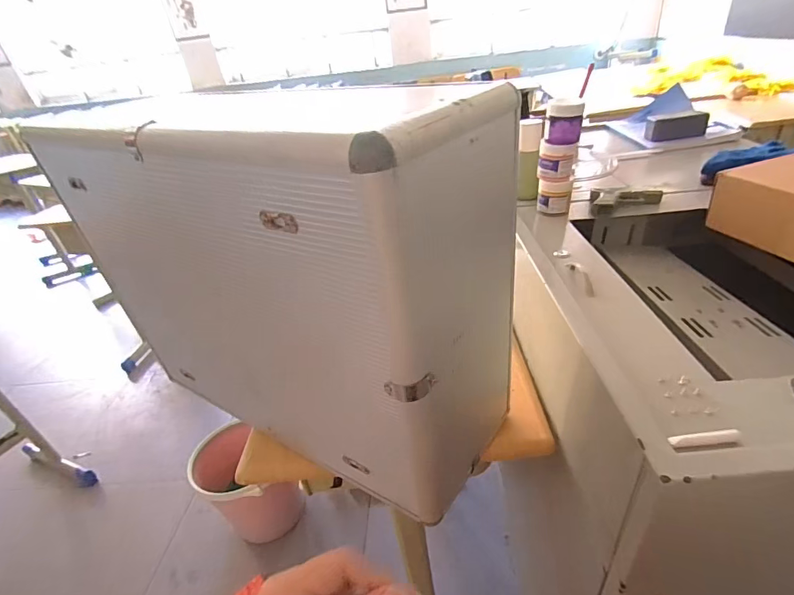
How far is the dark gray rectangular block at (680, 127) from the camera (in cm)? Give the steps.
Endpoints: (644, 131), (708, 122)
True size ≈ 15.2 cm
Size in the image = √((708 − 644)² + (131 − 122)²) = 65 px
Focal length ≈ 420 px
Depth = focal length × true size / size in the image = 420 × 15.2 / 65 = 98.2 cm
